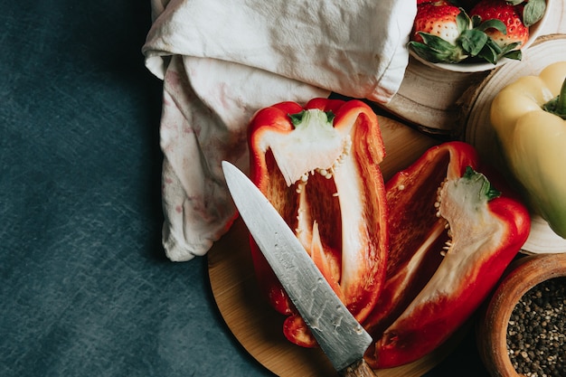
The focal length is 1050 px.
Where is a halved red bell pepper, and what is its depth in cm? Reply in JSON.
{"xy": [324, 198], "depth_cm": 57.9}
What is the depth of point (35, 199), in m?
0.60
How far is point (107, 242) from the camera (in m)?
0.60
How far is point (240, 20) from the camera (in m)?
0.56
